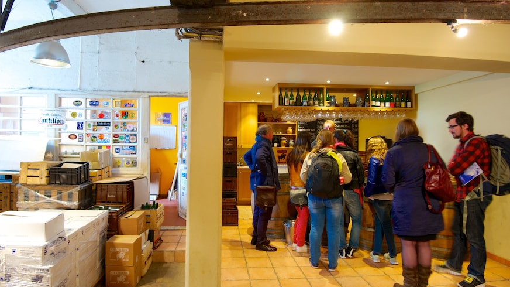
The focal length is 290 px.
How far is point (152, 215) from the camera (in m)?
4.121
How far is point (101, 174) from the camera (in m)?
4.656
